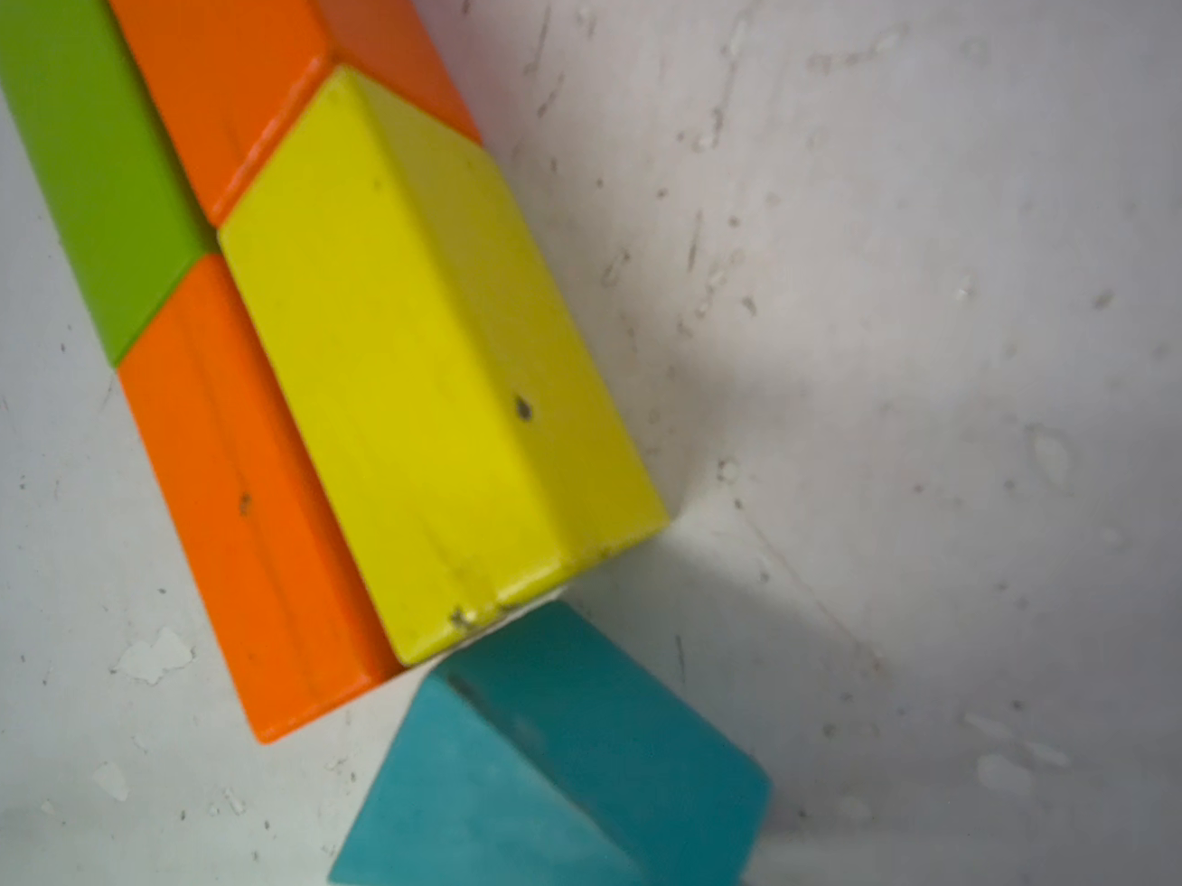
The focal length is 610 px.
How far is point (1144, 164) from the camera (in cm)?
6.2
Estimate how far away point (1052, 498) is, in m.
0.069
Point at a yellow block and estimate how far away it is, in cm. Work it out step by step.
Position in the image: (488, 487)
Opposite edges: (302, 112), (537, 594)
Span in pixels = √((537 − 302)² + (594 − 112)²) = 536 px
Actual span ≈ 5.9 cm
Depth = focal length × actual span / span in pixels = 610 × 5.9 / 536 = 6.7 cm
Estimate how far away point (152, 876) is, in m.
0.169
